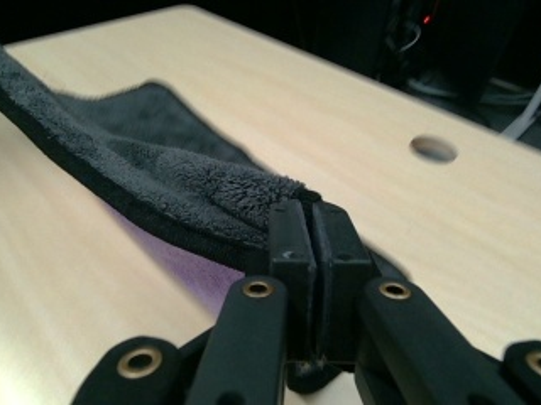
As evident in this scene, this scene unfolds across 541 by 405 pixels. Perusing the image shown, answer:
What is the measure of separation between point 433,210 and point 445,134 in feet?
0.46

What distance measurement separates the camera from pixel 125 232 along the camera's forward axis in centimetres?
29.4

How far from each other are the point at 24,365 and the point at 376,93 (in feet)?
1.51

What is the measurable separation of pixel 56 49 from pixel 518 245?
24.46 inches

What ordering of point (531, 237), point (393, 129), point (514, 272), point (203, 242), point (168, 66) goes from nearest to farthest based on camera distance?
1. point (203, 242)
2. point (514, 272)
3. point (531, 237)
4. point (393, 129)
5. point (168, 66)

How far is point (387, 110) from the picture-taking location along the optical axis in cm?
45.6

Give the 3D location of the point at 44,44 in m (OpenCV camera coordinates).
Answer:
(-0.335, -0.235, 0.539)

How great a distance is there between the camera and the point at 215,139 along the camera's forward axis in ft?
1.25

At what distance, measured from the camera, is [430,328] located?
57mm

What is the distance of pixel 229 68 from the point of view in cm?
51.5

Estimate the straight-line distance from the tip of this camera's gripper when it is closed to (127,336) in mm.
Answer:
175

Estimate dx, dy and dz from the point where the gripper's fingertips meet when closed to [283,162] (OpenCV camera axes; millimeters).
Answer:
(5, -46, 255)

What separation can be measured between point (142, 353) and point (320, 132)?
37.8 cm

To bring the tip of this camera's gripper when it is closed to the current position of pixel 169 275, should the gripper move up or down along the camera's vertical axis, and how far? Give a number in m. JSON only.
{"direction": "down", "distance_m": 0.047}

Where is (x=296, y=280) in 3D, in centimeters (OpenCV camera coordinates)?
(0.5, 1.6, 7.3)

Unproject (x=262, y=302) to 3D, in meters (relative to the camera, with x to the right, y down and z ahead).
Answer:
(-0.001, 0.017, 0.064)

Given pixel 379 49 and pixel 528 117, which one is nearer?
pixel 379 49

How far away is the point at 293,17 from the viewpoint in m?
1.64

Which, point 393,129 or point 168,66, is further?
point 168,66

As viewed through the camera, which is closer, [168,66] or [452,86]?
[168,66]

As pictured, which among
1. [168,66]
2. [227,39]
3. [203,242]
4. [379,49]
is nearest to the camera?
[203,242]

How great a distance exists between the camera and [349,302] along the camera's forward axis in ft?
0.24

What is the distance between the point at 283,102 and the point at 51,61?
330 mm

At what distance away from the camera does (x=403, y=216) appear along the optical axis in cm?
32.4

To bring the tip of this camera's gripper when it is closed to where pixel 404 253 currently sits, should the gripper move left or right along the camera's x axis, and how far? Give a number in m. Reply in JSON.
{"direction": "right", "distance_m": 0.099}

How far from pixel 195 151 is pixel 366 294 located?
0.32 metres

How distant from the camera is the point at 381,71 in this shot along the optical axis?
178.1 centimetres
